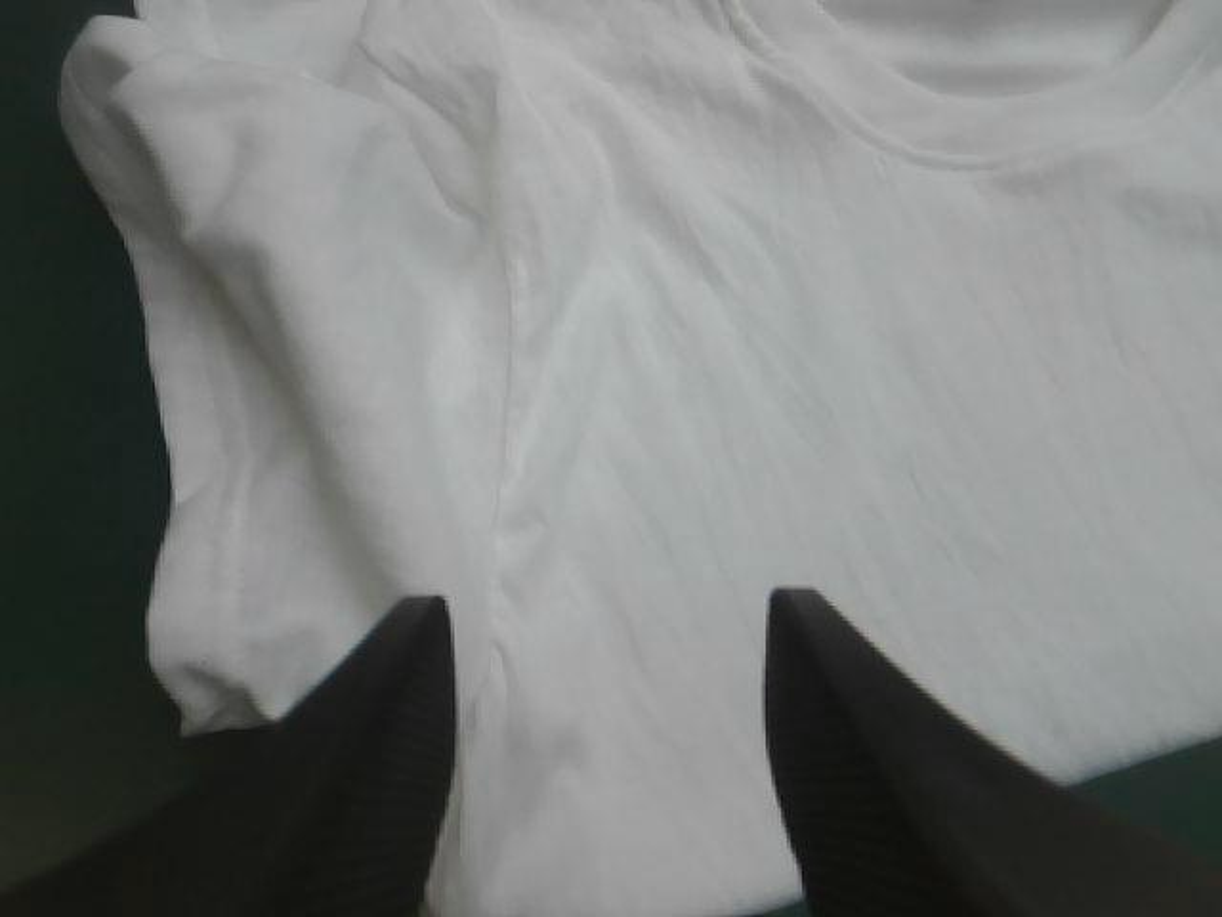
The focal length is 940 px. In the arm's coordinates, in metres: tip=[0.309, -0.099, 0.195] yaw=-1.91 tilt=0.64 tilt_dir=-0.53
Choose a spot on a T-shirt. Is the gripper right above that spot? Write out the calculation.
T-shirt: at (596, 323)
Spot straight below the gripper: (545, 667)
Offset right in the picture: about 0.015 m
Offset up in the picture: about 0.092 m
Picture right, in the arm's axes = (cos(yaw), sin(yaw)) = (cos(-1.91), sin(-1.91)) = (-0.333, -0.943)
Picture up, in the arm's axes = (-sin(yaw), cos(yaw)) = (0.943, -0.333)
Move = offset right * picture right + offset up * picture up = 0.015 * (-0.333, -0.943) + 0.092 * (0.943, -0.333) = (0.082, -0.045) m
Target = tip + move = (0.309, -0.099) + (0.082, -0.045) = (0.391, -0.144) m
Distance to move = sqrt(0.082^2 + (-0.045)^2) = 0.094 m
Lined up (within 0.02 m)? 0.094 >= 0.02, so no
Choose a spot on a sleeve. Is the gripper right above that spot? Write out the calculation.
Sleeve: at (308, 220)
Spot straight below the gripper: (545, 667)
Offset right in the picture: about -0.056 m
Offset up in the picture: about 0.100 m
Picture right, in the arm's axes = (cos(yaw), sin(yaw)) = (cos(-1.91), sin(-1.91)) = (-0.333, -0.943)
Picture up, in the arm's axes = (-sin(yaw), cos(yaw)) = (0.943, -0.333)
Move = offset right * picture right + offset up * picture up = -0.056 * (-0.333, -0.943) + 0.100 * (0.943, -0.333) = (0.113, 0.020) m
Target = tip + move = (0.309, -0.099) + (0.113, 0.020) = (0.422, -0.079) m
Distance to move = sqrt(0.113^2 + 0.020^2) = 0.115 m
Lined up (within 0.02 m)? 0.115 >= 0.02, so no
